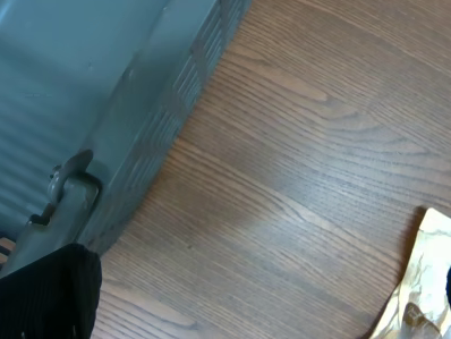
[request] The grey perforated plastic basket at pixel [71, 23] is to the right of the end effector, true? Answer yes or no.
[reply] no
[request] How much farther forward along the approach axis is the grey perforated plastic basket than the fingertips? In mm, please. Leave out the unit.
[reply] 343
